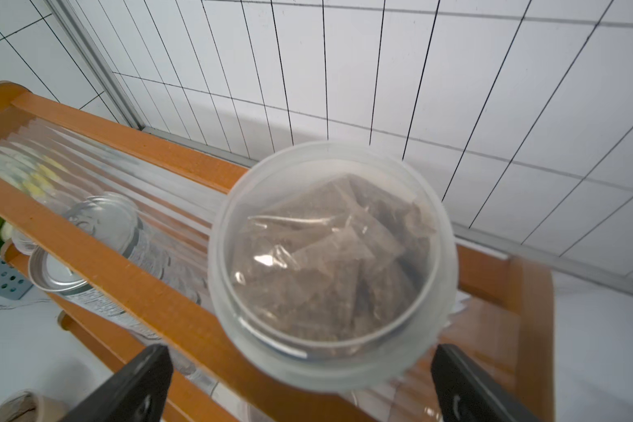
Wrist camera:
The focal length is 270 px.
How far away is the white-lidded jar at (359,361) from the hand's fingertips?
0.033 meters

